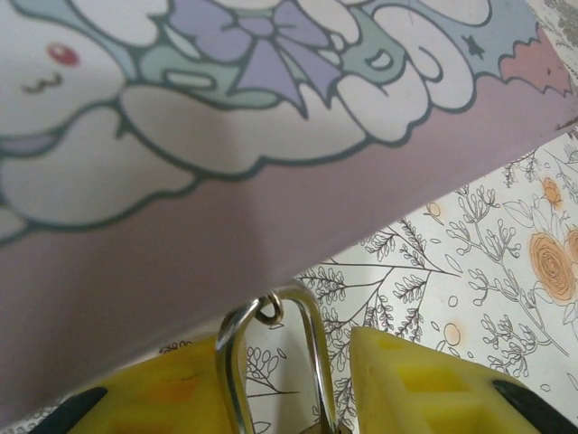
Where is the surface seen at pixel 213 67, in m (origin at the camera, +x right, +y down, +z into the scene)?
(-0.008, -0.015, 0.035)

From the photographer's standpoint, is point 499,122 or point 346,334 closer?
point 499,122

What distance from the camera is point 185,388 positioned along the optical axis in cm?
7.3

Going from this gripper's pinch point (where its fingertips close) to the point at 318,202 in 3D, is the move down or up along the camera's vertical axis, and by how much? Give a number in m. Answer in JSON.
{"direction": "up", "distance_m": 0.036}

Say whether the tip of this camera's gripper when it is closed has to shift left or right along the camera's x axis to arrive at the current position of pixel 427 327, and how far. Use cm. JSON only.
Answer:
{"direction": "right", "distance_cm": 5.1}

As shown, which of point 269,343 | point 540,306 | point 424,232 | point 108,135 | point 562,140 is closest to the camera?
point 108,135

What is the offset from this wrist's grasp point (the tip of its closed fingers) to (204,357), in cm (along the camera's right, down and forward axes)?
(-2.1, -0.4, -1.8)

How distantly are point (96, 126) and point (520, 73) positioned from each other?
80mm

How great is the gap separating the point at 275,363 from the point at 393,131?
8.2cm

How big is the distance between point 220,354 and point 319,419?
0.048m

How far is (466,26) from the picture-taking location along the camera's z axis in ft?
0.221

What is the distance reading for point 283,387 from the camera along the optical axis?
103mm

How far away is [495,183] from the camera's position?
0.637 ft

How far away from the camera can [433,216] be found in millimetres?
160

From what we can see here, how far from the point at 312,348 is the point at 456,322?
0.233 ft

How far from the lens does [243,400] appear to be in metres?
0.090

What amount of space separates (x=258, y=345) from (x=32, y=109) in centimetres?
9.1

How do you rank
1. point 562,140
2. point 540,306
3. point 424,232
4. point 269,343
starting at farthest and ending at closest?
point 562,140, point 540,306, point 424,232, point 269,343

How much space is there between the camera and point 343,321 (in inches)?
4.71

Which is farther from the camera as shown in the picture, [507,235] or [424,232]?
[507,235]

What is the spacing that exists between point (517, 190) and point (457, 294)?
0.095 metres

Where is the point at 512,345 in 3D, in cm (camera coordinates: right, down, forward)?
(9.9, 5.7, 15.6)

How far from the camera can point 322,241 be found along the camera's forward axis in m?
0.035

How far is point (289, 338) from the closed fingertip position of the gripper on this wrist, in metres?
0.016

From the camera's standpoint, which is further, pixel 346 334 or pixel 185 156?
pixel 346 334

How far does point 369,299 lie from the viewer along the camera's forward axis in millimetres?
128

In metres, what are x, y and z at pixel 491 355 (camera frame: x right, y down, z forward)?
(0.084, 0.058, 0.147)
